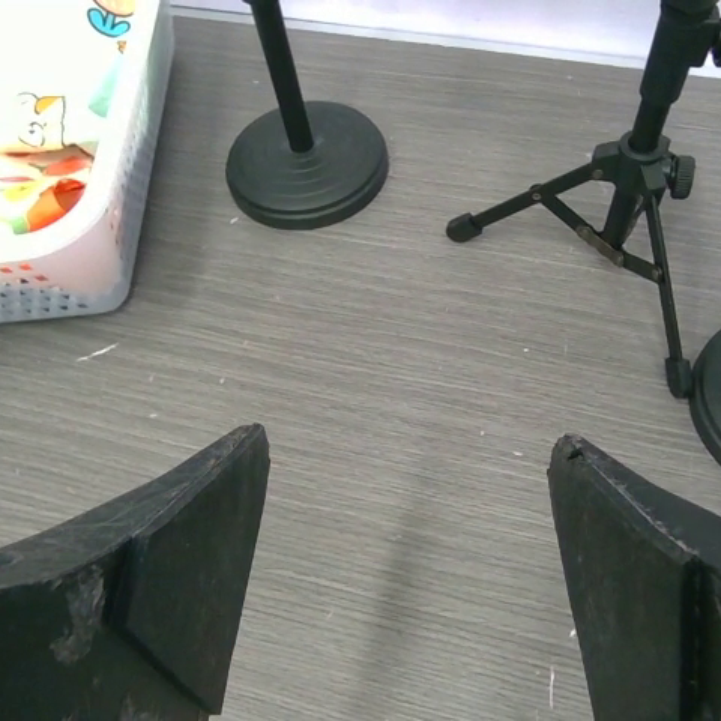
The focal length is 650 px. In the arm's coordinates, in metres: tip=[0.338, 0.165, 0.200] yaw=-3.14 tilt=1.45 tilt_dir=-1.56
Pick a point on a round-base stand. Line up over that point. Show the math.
Round-base stand: pixel (305, 158)
Going straight down, the gripper lands at: (438, 619)
Error right in the image ≈ -0.082 m
Error up in the image ≈ 0.282 m
Image right, in the arm's axes = (cos(yaw), sin(yaw)) = (cos(-3.14), sin(-3.14)) = (-1.000, -0.002)
Image up, in the arm's axes = (-sin(yaw), cos(yaw)) = (0.002, -1.000)
Move = error right · image right + error up · image up = -0.082 · (-1.000, -0.002) + 0.282 · (0.002, -1.000) = (0.083, -0.282) m
Target = tip + move = (0.338, 0.165) + (0.083, -0.282) = (0.421, -0.117) m
Length of the move = √(0.083² + (-0.282)²) = 0.294 m
Lined up already (within 0.02 m)? 0.294 ≥ 0.02, so no
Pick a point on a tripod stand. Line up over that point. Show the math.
Tripod stand: pixel (636, 171)
Going straight down, the gripper lands at: (438, 619)
Error right in the image ≈ 0.104 m
Error up in the image ≈ 0.190 m
Image right, in the arm's axes = (cos(yaw), sin(yaw)) = (cos(-3.14), sin(-3.14)) = (-1.000, -0.002)
Image up, in the arm's axes = (-sin(yaw), cos(yaw)) = (0.002, -1.000)
Move = error right · image right + error up · image up = 0.104 · (-1.000, -0.002) + 0.190 · (0.002, -1.000) = (-0.104, -0.190) m
Target = tip + move = (0.338, 0.165) + (-0.104, -0.190) = (0.234, -0.025) m
Length of the move = √((-0.104)² + (-0.190)²) = 0.217 m
Lined up already (within 0.02 m)? 0.217 ≥ 0.02, so no
